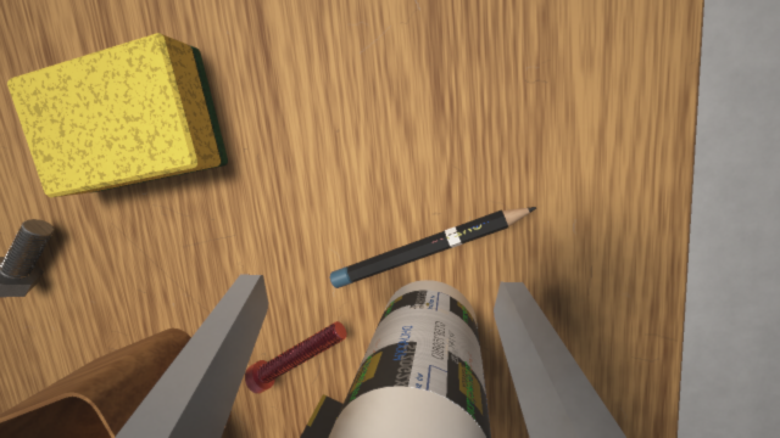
For alignment with the bottle, the direction of travel is right.
The pencil is located 7.8cm from the end effector's fingertips.
If you compare the bolt at [291, 358] and the sponge at [120, 117], the one nearest the gripper jaws is the bolt.
Horizontally, the bolt at [24, 258] is offset from the gripper to the left.
Moving straight along its axis, the tool tip reaches the level of the bolt at [24, 258] after 10.0cm.
